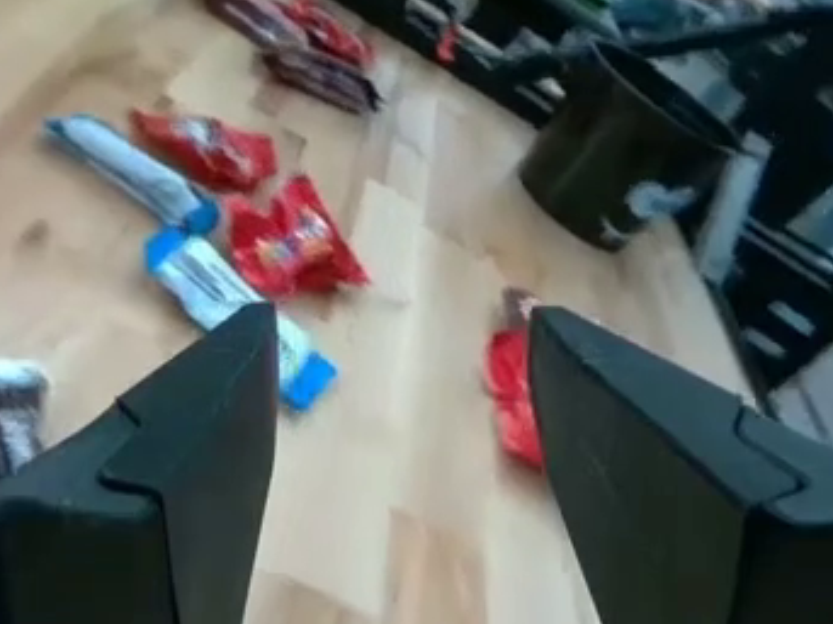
Along the tool's pointing axis, how far past the tip is the dark brown candy bar at (x=1, y=384)? In inches, please. No need to be exact. -> Approx. 4 inches
With depth held fixed, what translation aligns the gripper with the dark brown candy bar at (x=1, y=384)? In inches, please. No need to be exact. -> Left: 4 inches, down: 3 inches
Looking at this frame, how far are the fingertips from the red packet at (x=222, y=156)? In inches, please. No need to be exact. -> Approx. 12 inches
